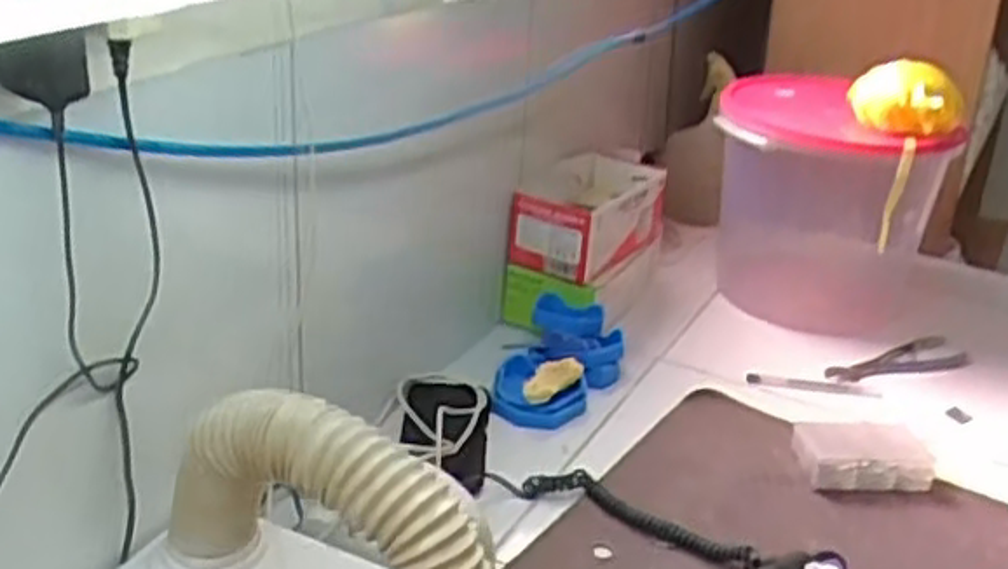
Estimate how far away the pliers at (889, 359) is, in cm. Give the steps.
Edge pixels: (823, 373), (968, 355)
Real size across the view ≈ 16.8 cm
Size in the image = √((968 - 823)² + (373 - 355)²) = 146 px
Focal length ≈ 1060 px
Distance = focal length × real size / size in the image = 1060 × 16.8 / 146 = 122.0 cm
